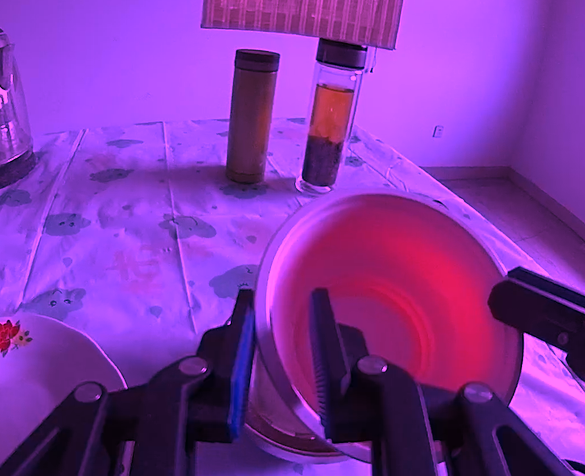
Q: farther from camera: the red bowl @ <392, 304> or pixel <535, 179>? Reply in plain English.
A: That's pixel <535, 179>.
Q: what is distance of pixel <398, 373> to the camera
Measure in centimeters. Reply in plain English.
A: 7.7 centimetres or so.
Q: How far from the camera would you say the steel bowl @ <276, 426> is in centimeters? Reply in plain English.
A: It's 16.7 centimetres away.
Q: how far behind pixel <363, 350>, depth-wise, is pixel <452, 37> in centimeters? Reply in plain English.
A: I'd say 185.2 centimetres.
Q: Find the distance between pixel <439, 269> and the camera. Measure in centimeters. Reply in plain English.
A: Depth: 16.3 centimetres.
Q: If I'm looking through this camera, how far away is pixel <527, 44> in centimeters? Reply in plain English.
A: I'd estimate 214.4 centimetres.
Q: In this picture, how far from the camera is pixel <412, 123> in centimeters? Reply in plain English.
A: Close to 226.1 centimetres.
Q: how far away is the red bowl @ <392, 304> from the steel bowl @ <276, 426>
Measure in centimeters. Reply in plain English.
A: About 9.0 centimetres, straight-line.
